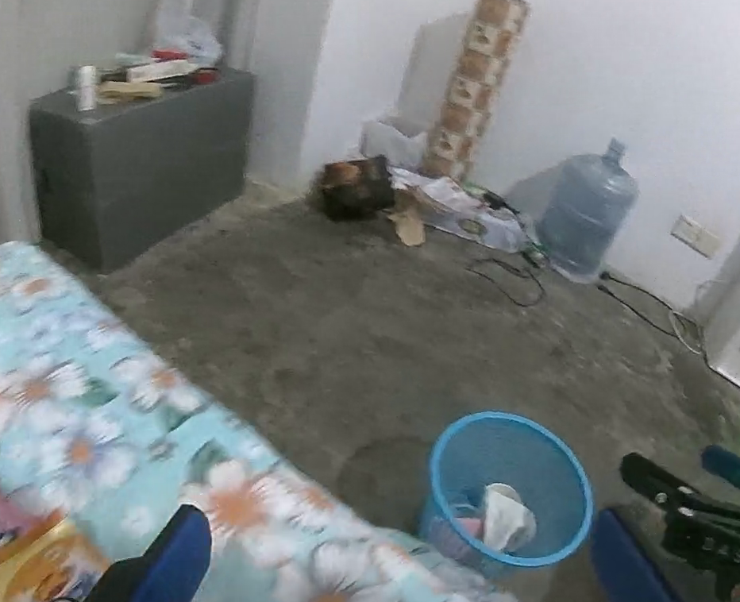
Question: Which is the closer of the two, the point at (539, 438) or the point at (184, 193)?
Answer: The point at (539, 438)

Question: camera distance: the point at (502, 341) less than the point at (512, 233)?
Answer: Yes

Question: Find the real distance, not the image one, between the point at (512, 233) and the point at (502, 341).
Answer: About 46.6 centimeters

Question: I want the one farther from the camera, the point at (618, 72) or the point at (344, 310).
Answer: The point at (618, 72)

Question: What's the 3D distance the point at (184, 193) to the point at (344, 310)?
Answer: About 54.4 centimeters

